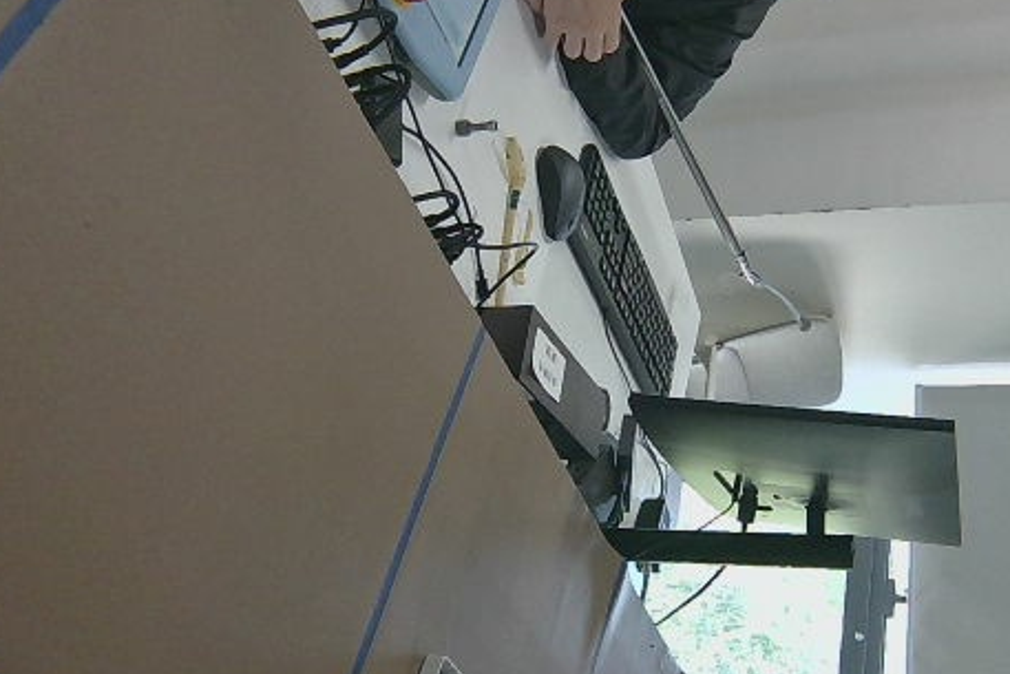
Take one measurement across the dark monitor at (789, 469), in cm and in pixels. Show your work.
Real size ~ 31.5 cm
Edge pixels: (665, 459), (958, 483)
Size in the image = sqrt((958 - 665)**2 + (483 - 459)**2) = 294 px
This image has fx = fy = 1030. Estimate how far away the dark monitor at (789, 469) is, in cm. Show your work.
Depth = focal length * real size / size in the image = 1030 * 31.5 / 294 = 110.4 cm
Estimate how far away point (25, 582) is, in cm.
43.2
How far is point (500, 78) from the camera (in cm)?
107.8
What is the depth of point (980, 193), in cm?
221.0
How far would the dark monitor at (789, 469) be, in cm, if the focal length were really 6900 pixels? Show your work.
Depth = focal length * real size / size in the image = 6900 * 31.5 / 294 = 739.3 cm
